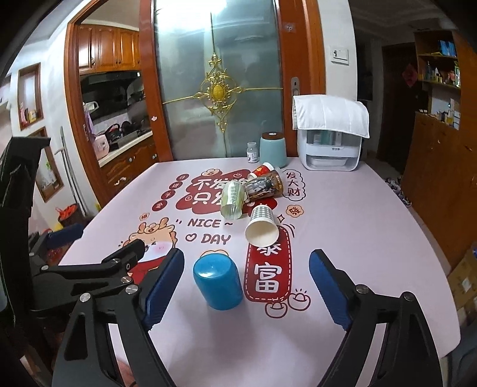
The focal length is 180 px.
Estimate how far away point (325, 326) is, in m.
0.241
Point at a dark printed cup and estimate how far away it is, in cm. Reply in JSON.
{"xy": [264, 185], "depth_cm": 52.2}
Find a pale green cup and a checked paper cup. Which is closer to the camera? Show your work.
Pale green cup: pixel (234, 199), depth: about 47.8 cm
Checked paper cup: pixel (262, 226), depth: about 38.9 cm
Compare the depths: 38.9 < 47.8
Answer: checked paper cup
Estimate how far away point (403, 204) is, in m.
0.470
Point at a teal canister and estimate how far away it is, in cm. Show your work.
Location: (273, 148)
Edge pixels: (259, 151), (286, 148)
Span in the image = sqrt((286 - 259)^2 + (151 - 148)^2) = 27 px
True span: about 10.8 cm
Depth = focal length * true span / span in the image = 180 * 10.8 / 27 = 72.0 cm
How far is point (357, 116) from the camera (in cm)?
53.4
